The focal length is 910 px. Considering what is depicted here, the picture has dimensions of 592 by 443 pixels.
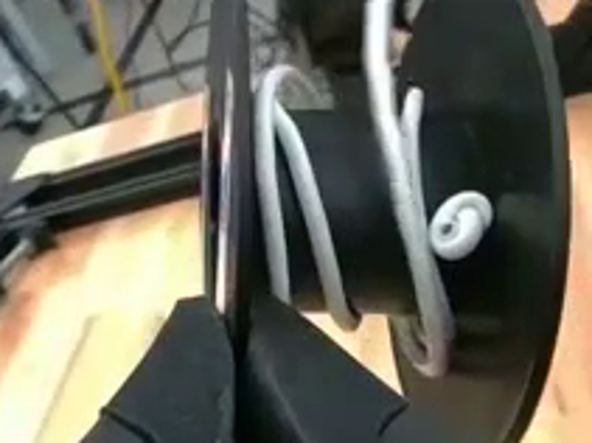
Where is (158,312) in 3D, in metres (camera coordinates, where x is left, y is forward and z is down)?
(0.100, 0.646, 0.065)

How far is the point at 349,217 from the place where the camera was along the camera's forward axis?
0.444 feet

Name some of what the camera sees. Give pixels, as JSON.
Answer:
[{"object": "round black spool", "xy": [523, 130]}]

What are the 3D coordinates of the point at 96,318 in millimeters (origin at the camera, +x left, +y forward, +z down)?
(150, 669, 72)

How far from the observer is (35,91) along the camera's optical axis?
2.100 metres

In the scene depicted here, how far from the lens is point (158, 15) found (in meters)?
3.122

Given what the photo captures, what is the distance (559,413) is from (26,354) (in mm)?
384

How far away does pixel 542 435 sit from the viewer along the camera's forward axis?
0.458 m

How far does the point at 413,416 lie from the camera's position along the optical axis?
0.074 metres

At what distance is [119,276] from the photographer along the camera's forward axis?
0.702m

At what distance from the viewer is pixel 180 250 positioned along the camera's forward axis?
2.288 ft

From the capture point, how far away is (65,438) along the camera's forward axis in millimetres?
576
